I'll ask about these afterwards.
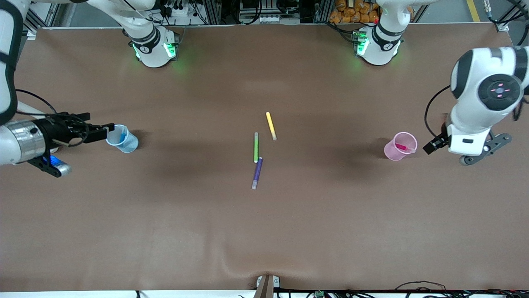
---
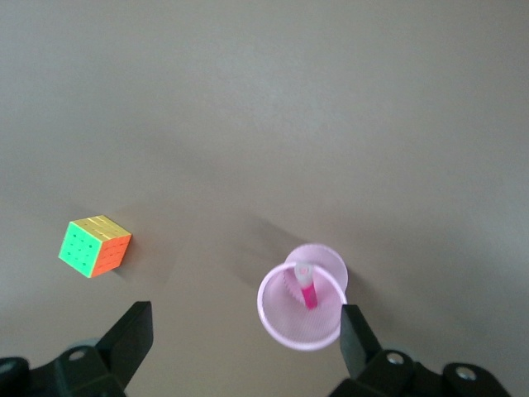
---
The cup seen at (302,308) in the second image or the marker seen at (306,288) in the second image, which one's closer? the marker
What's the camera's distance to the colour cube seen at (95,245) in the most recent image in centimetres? about 43.1 centimeters
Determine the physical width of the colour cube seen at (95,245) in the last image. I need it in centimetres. about 8.7 centimeters
